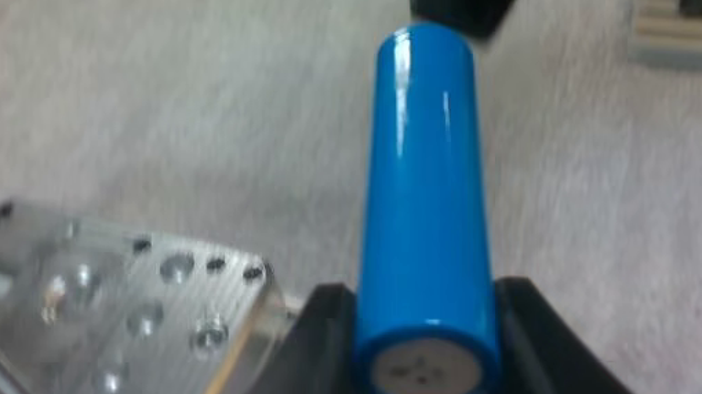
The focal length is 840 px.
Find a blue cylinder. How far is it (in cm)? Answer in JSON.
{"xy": [425, 343], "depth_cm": 7.8}
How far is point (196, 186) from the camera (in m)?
0.533
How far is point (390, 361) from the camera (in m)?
0.080
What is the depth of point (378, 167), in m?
0.097
